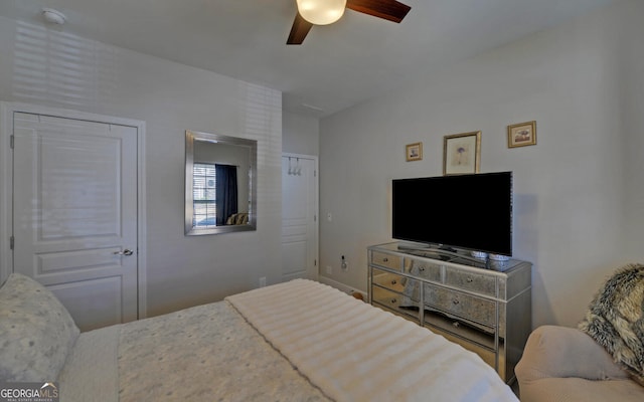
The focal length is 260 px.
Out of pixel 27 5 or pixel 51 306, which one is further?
pixel 27 5

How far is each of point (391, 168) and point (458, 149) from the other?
781mm

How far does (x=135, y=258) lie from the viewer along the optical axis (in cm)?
233

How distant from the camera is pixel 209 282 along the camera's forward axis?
2709mm

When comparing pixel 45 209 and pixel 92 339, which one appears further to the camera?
pixel 45 209

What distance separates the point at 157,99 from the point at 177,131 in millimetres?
310

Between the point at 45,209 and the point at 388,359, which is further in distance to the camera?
the point at 45,209

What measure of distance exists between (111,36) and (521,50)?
330 cm

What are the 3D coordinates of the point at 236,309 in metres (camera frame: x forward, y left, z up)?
(1.57, 0.51, -0.65)

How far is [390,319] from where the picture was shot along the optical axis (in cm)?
142

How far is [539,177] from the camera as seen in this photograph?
2.02 metres

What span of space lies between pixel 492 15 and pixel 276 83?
2055 millimetres

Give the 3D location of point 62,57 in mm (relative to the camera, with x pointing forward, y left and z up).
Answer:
(2055, 2036, 1127)

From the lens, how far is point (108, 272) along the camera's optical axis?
87.7 inches

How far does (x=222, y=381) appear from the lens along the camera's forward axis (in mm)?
959

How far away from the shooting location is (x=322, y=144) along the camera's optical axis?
4168mm

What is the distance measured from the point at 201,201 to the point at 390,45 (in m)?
2.28

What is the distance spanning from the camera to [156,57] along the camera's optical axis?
2414 millimetres

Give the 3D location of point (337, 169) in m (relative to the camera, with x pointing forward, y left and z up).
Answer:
(3.89, -0.23, 0.47)

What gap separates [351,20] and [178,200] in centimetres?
217

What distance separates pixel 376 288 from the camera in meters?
2.66
